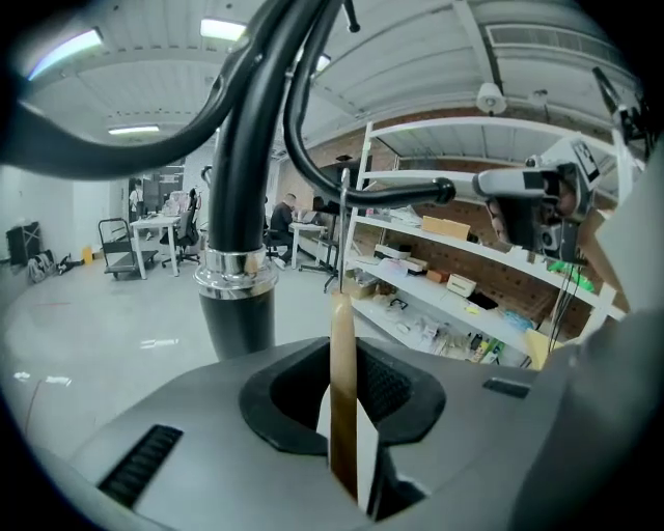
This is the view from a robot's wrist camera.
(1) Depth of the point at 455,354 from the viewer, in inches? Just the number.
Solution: 40.5
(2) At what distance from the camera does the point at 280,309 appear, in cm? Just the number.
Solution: 158.8
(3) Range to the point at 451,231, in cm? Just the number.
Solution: 86.1
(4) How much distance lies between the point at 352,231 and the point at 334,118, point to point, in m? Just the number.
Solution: 2.519
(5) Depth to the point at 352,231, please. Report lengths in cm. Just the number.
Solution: 155.4
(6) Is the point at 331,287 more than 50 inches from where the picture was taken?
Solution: yes
